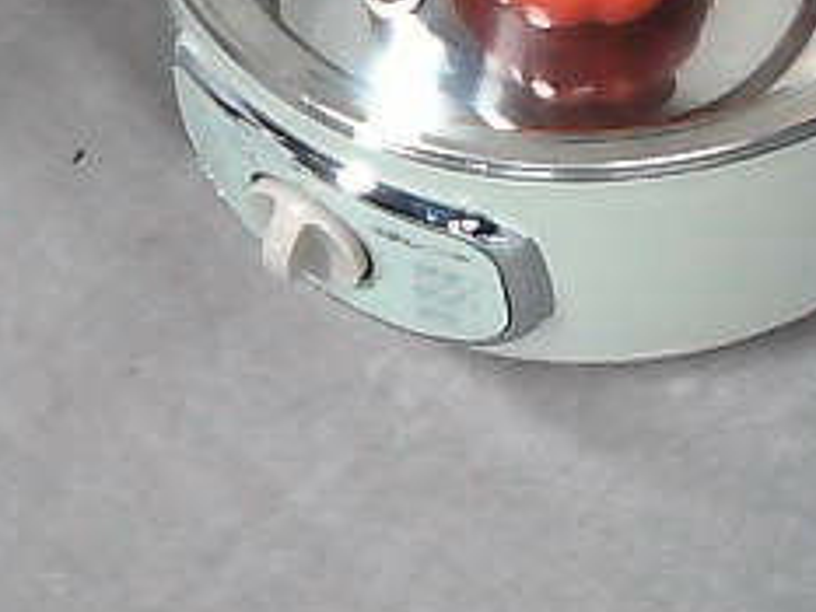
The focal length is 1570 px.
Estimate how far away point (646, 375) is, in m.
0.475
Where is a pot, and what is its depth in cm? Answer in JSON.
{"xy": [656, 187], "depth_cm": 35.5}
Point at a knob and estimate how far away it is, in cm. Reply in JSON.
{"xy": [313, 246], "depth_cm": 41.5}
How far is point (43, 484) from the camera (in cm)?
50.5
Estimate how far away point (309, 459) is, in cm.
48.9
